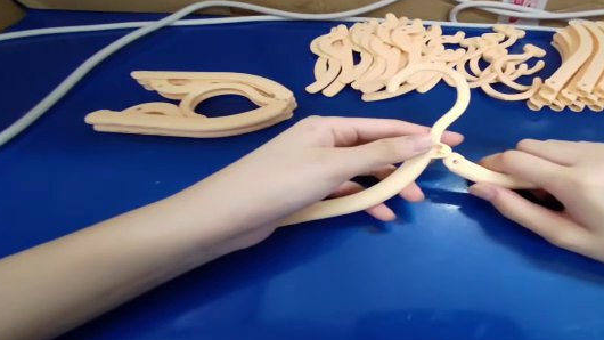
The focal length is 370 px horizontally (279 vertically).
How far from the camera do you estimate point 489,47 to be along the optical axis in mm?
279

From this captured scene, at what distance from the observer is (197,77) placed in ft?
1.04

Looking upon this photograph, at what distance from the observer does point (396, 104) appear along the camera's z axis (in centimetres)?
28.0

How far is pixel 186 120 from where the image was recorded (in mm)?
291

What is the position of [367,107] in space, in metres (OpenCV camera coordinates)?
(0.050, -0.064, 0.283)

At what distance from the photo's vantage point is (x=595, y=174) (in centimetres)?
14.4

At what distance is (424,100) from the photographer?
27.6 cm

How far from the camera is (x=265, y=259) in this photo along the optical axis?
225 millimetres

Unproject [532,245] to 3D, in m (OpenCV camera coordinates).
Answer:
(0.125, 0.058, 0.186)

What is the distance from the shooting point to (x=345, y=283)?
0.21 metres

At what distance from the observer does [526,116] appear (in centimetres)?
26.6

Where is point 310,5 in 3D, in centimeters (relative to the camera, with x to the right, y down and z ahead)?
(0.7, -22.3, 36.9)
